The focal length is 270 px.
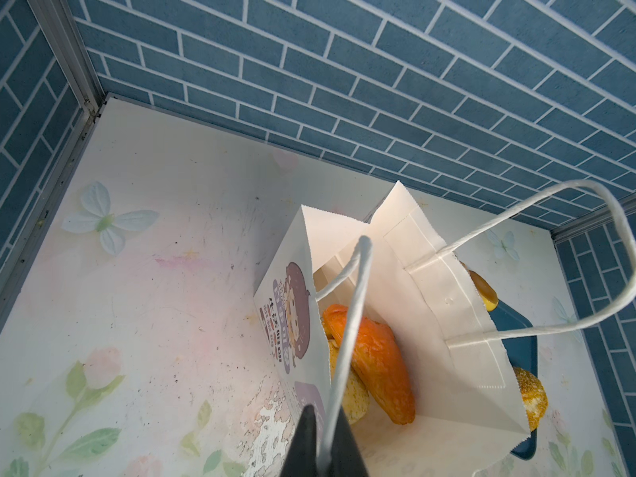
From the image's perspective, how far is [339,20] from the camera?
402 mm

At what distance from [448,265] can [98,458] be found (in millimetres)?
431

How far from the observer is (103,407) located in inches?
12.50

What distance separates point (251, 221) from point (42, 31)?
1.194ft

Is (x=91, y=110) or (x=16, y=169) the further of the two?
(x=91, y=110)

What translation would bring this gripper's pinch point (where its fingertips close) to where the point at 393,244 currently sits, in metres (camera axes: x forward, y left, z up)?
(0.142, -0.065, 0.052)

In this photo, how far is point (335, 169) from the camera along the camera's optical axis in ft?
1.99

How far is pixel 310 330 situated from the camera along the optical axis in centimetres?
16.6

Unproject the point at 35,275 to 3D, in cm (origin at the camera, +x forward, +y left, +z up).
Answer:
(35.8, 37.6, -4.6)

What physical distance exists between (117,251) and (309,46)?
40.7 centimetres

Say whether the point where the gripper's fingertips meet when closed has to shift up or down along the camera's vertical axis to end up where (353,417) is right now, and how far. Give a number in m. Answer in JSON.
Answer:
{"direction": "down", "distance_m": 0.114}

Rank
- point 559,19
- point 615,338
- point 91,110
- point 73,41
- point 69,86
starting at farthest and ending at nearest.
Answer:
1. point 615,338
2. point 91,110
3. point 69,86
4. point 73,41
5. point 559,19

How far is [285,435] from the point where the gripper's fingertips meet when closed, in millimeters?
346

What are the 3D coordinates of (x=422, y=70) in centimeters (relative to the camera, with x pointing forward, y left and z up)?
(45.1, -16.9, 25.0)

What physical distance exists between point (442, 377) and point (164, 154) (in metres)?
0.53

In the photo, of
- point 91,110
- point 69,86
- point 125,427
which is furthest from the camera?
point 91,110

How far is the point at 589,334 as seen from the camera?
2.302 feet

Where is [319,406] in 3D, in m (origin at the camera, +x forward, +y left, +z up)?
(0.155, -0.001, -0.095)

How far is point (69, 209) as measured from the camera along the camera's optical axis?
0.41 meters

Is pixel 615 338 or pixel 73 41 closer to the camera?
pixel 73 41

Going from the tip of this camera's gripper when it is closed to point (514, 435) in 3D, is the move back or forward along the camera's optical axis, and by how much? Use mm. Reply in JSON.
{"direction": "forward", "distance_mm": 90}

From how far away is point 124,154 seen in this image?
1.541ft

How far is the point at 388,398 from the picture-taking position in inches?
9.87

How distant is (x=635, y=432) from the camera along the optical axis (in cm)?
57.2

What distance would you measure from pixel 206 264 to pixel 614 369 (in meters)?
0.98

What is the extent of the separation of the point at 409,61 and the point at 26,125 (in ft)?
1.86

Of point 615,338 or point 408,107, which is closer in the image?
point 408,107
